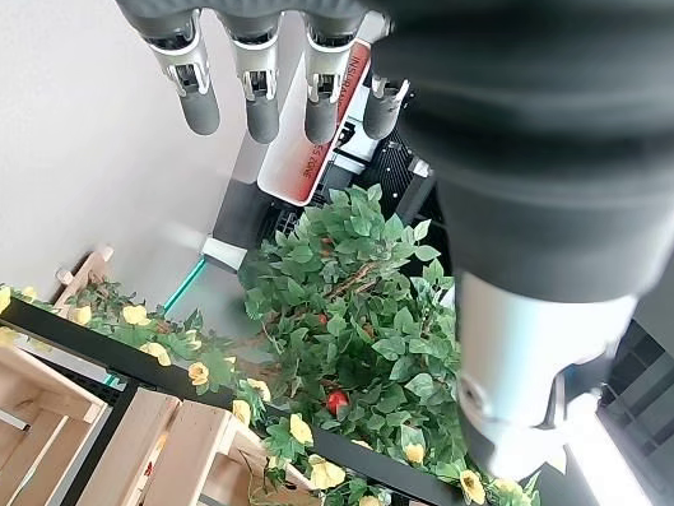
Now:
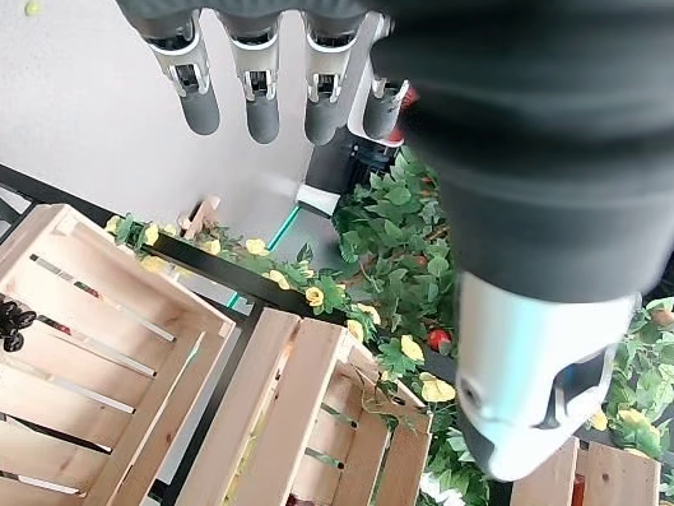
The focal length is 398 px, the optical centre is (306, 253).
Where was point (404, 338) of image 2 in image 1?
[293, 417]
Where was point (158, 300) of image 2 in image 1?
[8, 378]
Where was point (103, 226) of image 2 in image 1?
out of view
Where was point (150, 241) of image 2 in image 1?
out of view
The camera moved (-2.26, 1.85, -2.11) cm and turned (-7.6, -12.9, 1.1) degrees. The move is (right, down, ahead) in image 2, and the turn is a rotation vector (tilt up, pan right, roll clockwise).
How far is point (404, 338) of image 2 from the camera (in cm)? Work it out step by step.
Same point in image 1: (293, 417)
Lens distortion: small
With the camera's turn undone = (293, 417) rotated by (7.6, 12.9, -1.1) degrees = (385, 360)
Disparity in y = 360 - 338 = 22 px
Pixels from centre = 360 - 253 = 107 px
Depth = (focal length * move down - pixels from centre * move ahead) / disparity = (398 * 1.85 - 107 * (-2.11)) / 22 = (736.3 - (-225.77)) / 22 = 962.07 / 22 = 43.7 cm
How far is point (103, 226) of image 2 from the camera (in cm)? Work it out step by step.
Same point in image 1: out of view, so can't triangulate
Depth by eye ≈ 55.7 cm
